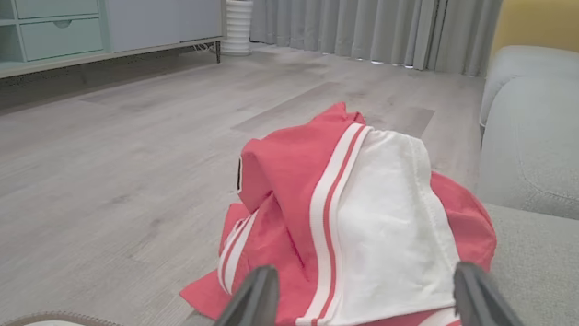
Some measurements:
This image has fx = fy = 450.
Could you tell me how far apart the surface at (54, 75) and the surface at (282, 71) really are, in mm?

Best guess: 1298 millimeters.

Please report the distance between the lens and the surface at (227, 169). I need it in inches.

Maybe 60.0 inches.

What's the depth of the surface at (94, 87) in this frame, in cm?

Estimated at 241.1 centimeters.

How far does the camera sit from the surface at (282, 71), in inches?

It's roughly 124.7 inches from the lens.

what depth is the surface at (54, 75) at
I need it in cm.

The surface at (54, 75) sits about 259.4 centimeters away.

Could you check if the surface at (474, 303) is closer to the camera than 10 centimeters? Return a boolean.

true

